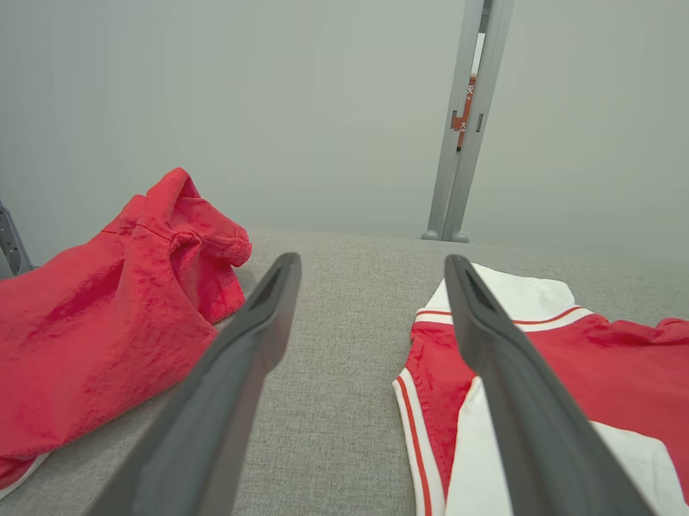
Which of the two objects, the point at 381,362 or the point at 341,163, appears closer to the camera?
the point at 381,362

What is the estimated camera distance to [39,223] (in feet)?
2.70

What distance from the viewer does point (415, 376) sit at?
0.789ft

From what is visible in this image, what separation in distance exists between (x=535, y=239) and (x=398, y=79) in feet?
1.55

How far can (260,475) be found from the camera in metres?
0.20

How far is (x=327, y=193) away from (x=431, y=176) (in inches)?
8.86

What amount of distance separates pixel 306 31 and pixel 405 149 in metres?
0.28

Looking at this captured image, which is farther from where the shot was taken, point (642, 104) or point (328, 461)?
point (642, 104)

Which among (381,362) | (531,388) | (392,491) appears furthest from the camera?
(381,362)

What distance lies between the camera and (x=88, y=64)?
25.45 inches

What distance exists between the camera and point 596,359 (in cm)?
27.3

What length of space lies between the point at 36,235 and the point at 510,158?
1097mm

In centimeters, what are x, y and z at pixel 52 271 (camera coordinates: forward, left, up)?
(26.2, 21.5, -1.0)

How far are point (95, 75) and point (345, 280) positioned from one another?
670mm

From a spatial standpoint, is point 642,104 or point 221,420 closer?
point 221,420

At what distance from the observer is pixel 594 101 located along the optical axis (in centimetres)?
63.3

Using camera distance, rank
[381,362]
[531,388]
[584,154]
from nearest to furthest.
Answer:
[531,388] < [381,362] < [584,154]

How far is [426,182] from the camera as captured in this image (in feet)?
2.42

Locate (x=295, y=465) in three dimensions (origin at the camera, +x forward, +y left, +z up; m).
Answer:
(0.205, 0.028, -0.120)

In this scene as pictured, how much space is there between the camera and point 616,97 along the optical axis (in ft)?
2.05

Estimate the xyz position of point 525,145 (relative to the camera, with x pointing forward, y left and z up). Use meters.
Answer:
(0.684, -0.369, 0.230)

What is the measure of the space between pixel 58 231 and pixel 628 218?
51.95 inches

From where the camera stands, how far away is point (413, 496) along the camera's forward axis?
193 mm
